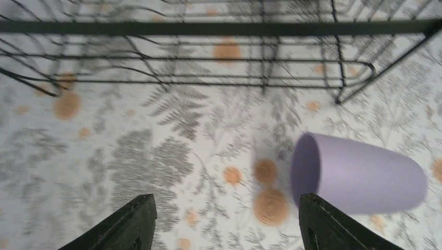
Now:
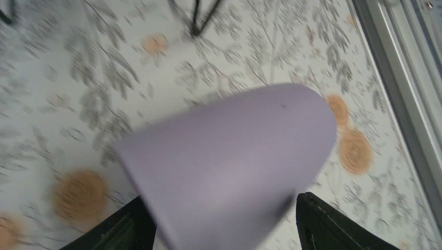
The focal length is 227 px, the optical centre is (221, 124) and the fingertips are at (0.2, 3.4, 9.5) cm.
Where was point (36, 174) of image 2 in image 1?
[250, 156]
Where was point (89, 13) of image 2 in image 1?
[284, 88]
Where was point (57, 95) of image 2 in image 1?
[264, 123]
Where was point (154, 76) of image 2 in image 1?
[310, 122]
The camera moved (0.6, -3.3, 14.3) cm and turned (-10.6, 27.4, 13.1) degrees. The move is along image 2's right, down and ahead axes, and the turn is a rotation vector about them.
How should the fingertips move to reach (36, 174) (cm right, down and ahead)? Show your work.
Same point in image 1: (250, 156)
Lens distortion: small
Without the rotation = (250, 156) rotated by (10.6, -27.4, -13.1) degrees = (141, 119)
Disparity in x = 141 - 36 = 105 px
Pixels from centre = 141 - 221 = -80 px
Depth = (focal length * move right - pixels from centre * move ahead) / disparity = (227 * 0.6 - (-80) * 14.3) / 105 = (136.2 - (-1144)) / 105 = 1280.2 / 105 = 12.2 cm
Right of the camera ~ -10.1 cm
Down from the camera ~ 2.8 cm
Offset = (right, down, depth) - fingertips = (-10.1, 2.8, 12.2) - (0.2, 3.4, 9.5) = (-10.3, -0.6, 2.7) cm
Is that point where the fingertips would close? no
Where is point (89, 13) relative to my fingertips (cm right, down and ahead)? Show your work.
Same point in image 1: (284, 88)
Lens distortion: small
Without the rotation = (284, 88) rotated by (10.6, -27.4, -13.1) degrees = (159, 42)
Disparity in x = 159 - 89 = 70 px
Pixels from centre = 159 - 221 = -62 px
Depth = (focal length * move right - pixels from centre * move ahead) / disparity = (227 * 0.6 - (-62) * 14.3) / 70 = (136.2 - (-886.6)) / 70 = 1022.8 / 70 = 14.6 cm
Right of the camera = (x - centre x) * depth / focal length = (89 - 221) * 14.6 / 227 = -8.5 cm
Down from the camera = (y - centre y) * depth / focal length = (13 - 124) * 14.6 / 227 = -7.1 cm
Offset = (right, down, depth) - fingertips = (-8.5, -7.1, 14.6) - (0.2, 3.4, 9.5) = (-8.7, -10.5, 5.1) cm
Is that point where the fingertips would close? no
